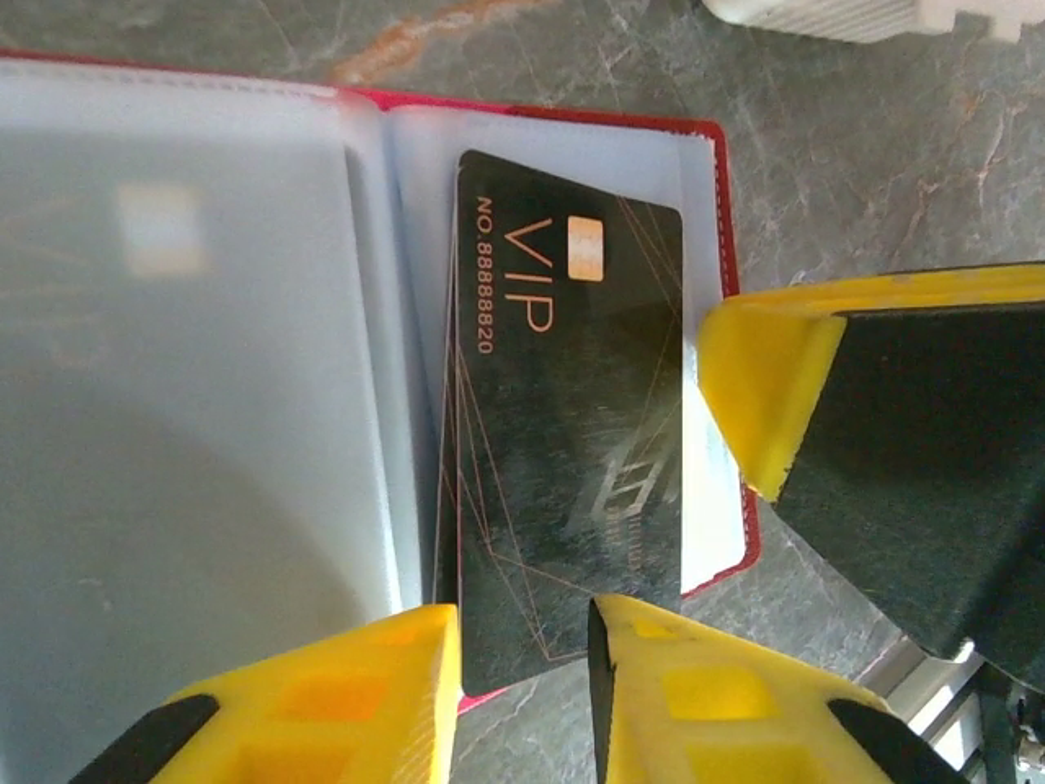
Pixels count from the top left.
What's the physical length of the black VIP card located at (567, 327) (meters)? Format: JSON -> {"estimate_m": 0.085}
